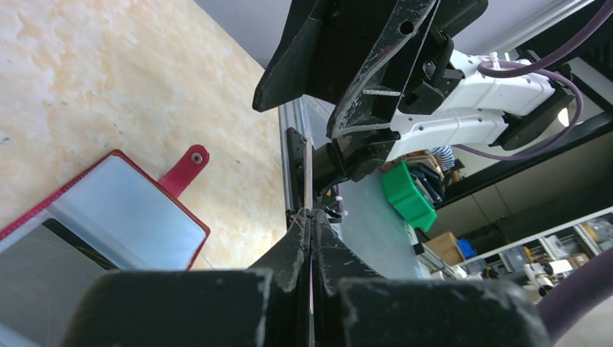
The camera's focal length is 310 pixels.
Q1. distance camera the point at x=431, y=34
Answer in centimeters. Leave out the unit.
A1. 29.0

Q2. depth of the point at x=539, y=217
Answer in centimeters. Leave out the unit.
A2. 359.9

Q3. Which object lies further away from the lens, the point at x=541, y=198 or the point at x=40, y=299?
A3. point at x=541, y=198

Q4. Does the camera see the point at x=518, y=35 from a shorter distance than the point at x=541, y=168? True or false?
A4. true

Q5. how far away is the point at x=541, y=198 from the point at x=541, y=168
Answer in centimeters. Leave out the unit.
A5. 43.9

Q6. How far off is the point at x=375, y=112 from whoever took this picture in centimeters? Leave out the unit.
A6. 22.1

